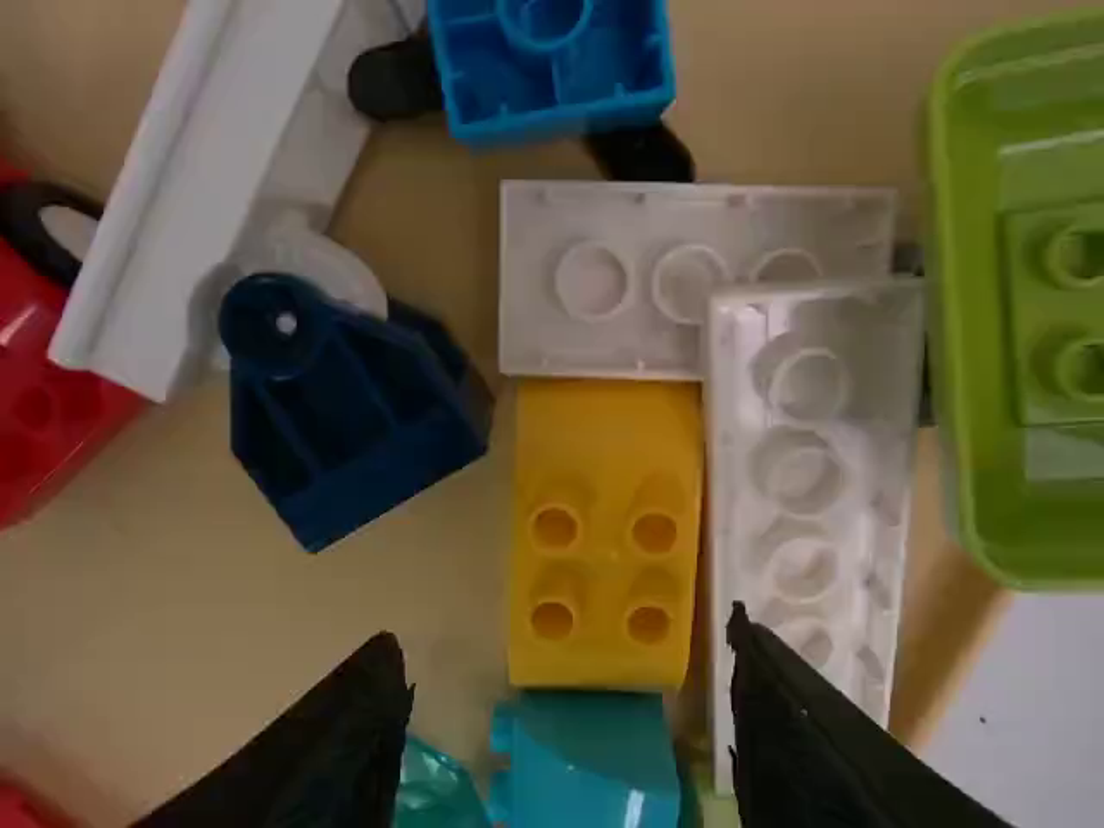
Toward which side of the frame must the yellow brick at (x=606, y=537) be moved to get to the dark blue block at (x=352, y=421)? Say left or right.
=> Left
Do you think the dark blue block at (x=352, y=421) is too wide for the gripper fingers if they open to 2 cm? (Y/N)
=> Y
